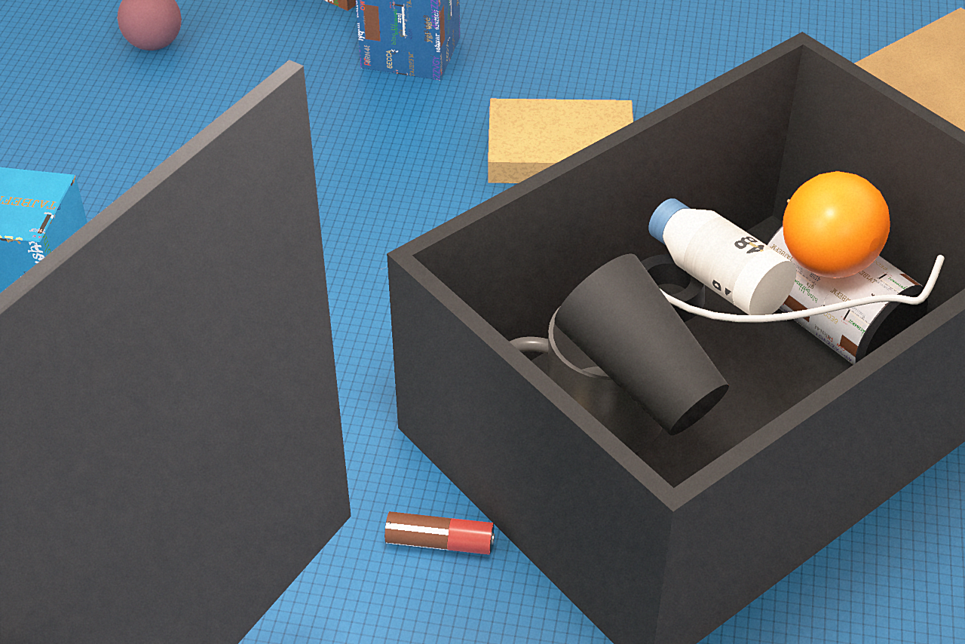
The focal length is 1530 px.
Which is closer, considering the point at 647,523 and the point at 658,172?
the point at 647,523

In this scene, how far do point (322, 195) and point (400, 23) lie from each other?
183mm

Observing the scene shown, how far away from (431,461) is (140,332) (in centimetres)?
44.7

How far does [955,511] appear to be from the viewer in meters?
1.034

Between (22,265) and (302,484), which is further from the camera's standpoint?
(22,265)

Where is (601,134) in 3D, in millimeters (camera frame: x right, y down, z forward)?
(100, -156, 1278)

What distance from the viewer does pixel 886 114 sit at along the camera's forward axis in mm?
1083

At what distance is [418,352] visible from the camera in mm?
996

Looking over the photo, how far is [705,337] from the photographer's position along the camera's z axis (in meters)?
1.144

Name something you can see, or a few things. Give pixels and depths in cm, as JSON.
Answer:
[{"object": "bottle", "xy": [724, 257], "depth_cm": 99.5}, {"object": "cup", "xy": [641, 344], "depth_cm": 95.7}]

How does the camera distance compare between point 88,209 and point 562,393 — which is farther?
point 88,209

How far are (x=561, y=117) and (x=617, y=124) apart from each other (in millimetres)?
48

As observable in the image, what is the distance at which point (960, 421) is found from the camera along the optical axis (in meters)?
1.046

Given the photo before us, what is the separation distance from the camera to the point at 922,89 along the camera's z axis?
1.315 metres

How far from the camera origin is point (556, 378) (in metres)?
1.038

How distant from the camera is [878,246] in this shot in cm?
105.2

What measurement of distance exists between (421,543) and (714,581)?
0.649 feet

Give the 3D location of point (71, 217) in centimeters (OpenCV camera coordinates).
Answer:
(-27.8, -7.1, 103.6)
